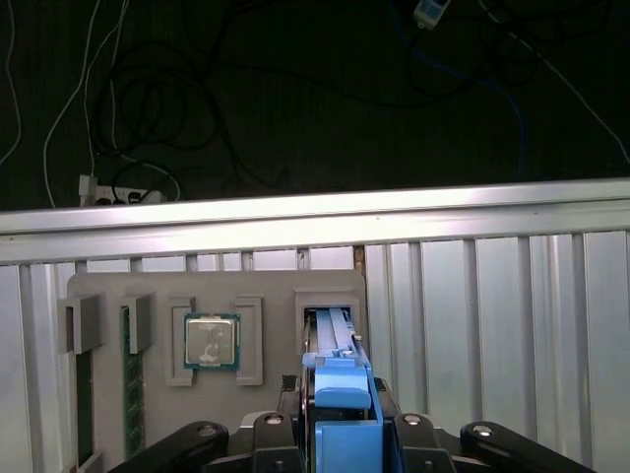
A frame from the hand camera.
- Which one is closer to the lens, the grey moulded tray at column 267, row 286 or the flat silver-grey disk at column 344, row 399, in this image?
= flat silver-grey disk
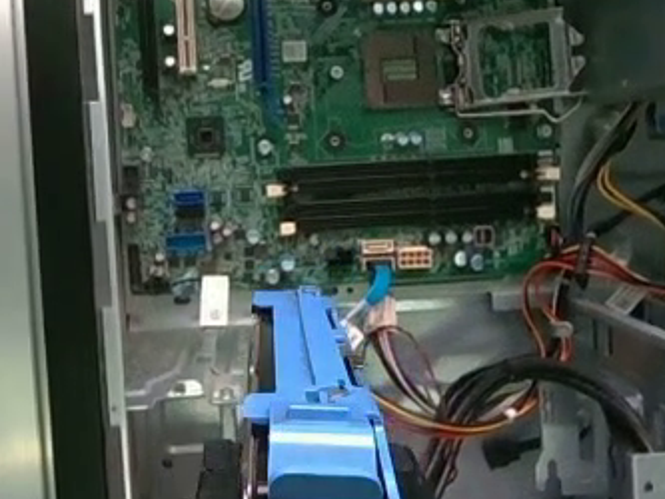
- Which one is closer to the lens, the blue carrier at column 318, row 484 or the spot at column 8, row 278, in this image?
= blue carrier at column 318, row 484
